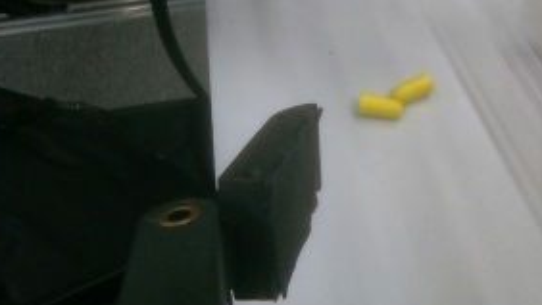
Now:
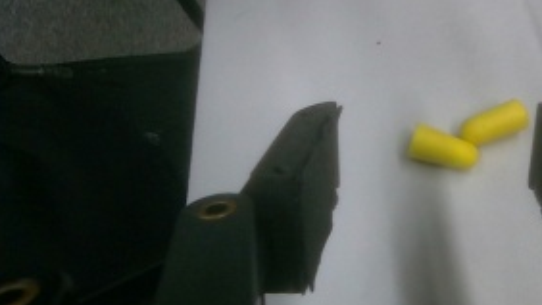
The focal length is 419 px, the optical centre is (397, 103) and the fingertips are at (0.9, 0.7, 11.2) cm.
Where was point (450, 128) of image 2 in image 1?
[385, 92]
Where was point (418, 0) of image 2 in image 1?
[354, 24]
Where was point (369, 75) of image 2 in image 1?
[327, 72]
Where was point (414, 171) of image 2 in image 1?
[363, 124]
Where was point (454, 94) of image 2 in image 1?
[384, 75]
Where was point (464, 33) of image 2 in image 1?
[387, 39]
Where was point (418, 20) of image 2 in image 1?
[355, 35]
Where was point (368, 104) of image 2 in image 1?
[328, 89]
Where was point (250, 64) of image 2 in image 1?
[245, 76]
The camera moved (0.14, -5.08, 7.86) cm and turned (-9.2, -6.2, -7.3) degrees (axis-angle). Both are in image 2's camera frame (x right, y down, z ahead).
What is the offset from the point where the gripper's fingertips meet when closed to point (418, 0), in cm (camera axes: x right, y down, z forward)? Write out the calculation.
Match in image 1: (354, 24)
Lens distortion: small
With the camera's turn undone = (354, 24) rotated by (9.2, 6.2, 7.3) degrees = (414, -50)
Parallax in y = -50 - 0 = -50 px
Pixels from centre = -50 - 103 = -153 px
Depth = (focal length · move down - pixels from centre · move ahead) / parallax = (419 · (-5.08) - (-153) · 7.86) / (-50) = (-2128.52 - (-1202.58)) / (-50) = -925.94 / (-50) = 18.5 cm
Right of the camera = (x - centre x) · depth / focal length = (418 - 397) · 18.5 / 419 = 0.9 cm
Down from the camera = (y - centre y) · depth / focal length = (0 - 103) · 18.5 / 419 = -4.5 cm
From the fingertips = (right, down, depth) - fingertips = (0.9, -4.5, 18.5) - (0.9, 0.7, 11.2) = (0.0, -5.2, 7.3) cm
Between the fingers? no
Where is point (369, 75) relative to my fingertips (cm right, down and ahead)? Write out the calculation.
Match in image 1: (327, 72)
Lens distortion: small
With the camera's turn undone = (327, 72) rotated by (9.2, 6.2, 7.3) degrees = (381, -2)
Parallax in y = -2 - 75 = -77 px
Pixels from centre = -2 - 103 = -105 px
Depth = (focal length · move down - pixels from centre · move ahead) / parallax = (419 · (-5.08) - (-105) · 7.86) / (-77) = (-2128.52 - (-825.3)) / (-77) = -1303.22 / (-77) = 16.9 cm
Right of the camera = (x - centre x) · depth / focal length = (369 - 397) · 16.9 / 419 = -1.1 cm
Down from the camera = (y - centre y) · depth / focal length = (75 - 103) · 16.9 / 419 = -1.1 cm
From the fingertips = (right, down, depth) - fingertips = (-1.1, -1.1, 16.9) - (0.9, 0.7, 11.2) = (-2.0, -1.8, 5.7) cm
Between the fingers? no
